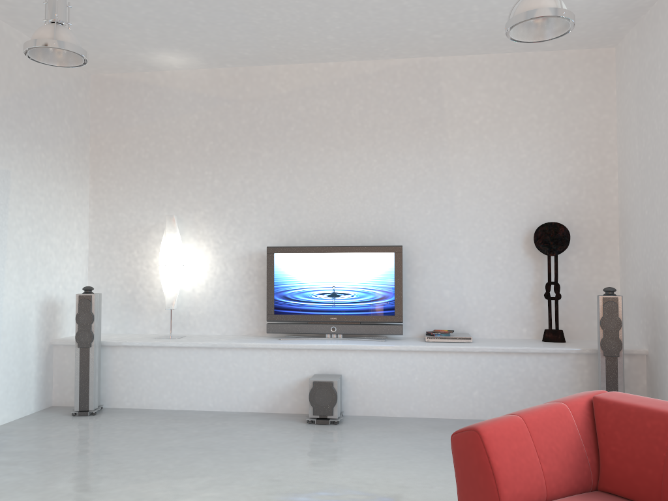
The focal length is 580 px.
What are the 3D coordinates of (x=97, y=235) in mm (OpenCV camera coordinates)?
(-2589, -161, 6333)

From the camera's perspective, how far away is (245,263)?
240 inches

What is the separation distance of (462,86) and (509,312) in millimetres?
2318

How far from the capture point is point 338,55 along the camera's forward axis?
230 inches

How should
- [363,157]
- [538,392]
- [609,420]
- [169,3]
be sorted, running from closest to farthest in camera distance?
[609,420], [169,3], [538,392], [363,157]

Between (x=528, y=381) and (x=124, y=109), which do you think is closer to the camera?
(x=528, y=381)

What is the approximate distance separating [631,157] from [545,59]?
131cm

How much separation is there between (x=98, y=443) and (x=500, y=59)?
199 inches

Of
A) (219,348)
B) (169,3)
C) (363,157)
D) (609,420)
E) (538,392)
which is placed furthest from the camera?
(363,157)

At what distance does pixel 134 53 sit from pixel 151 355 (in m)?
3.00

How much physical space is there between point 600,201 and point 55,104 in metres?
5.46

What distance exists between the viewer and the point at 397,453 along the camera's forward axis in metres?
4.20

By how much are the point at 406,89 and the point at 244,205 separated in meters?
2.07

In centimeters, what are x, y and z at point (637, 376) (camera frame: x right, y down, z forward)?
(260, 108, 497)

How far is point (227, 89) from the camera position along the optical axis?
6186 millimetres

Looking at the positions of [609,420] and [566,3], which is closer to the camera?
[609,420]

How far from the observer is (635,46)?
16.9ft

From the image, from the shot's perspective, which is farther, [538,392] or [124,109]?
[124,109]

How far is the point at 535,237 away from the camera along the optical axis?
5538 mm

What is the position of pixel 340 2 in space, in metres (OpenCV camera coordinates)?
(0.05, -2.01, 4.70)

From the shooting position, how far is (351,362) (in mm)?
5305

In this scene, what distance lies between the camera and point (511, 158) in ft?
18.9

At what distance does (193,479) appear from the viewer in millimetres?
3682
